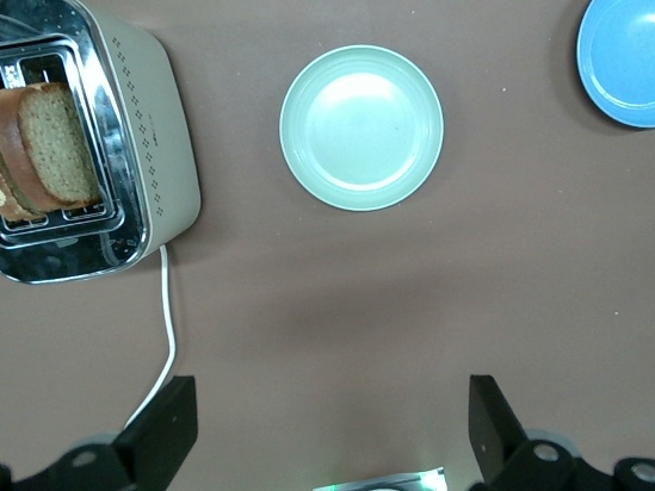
Prompt: Judging by the photo, are the gripper fingertips left of the toaster near <38, 35> or right of it?
Response: Right.

Prompt: fingertips short of the toaster near <38, 35> after moving the gripper 0.1 metres forward? Return a boolean.
Response: True

Prompt: Gripper fingertips to the bread slice near <38, 126>, straight line: at most 0.7 metres? Return a boolean.
Response: True

Prompt: For reaching the bread slice near <38, 126>, does the toaster near <38, 35> go up or down in the picture?
Response: Down.

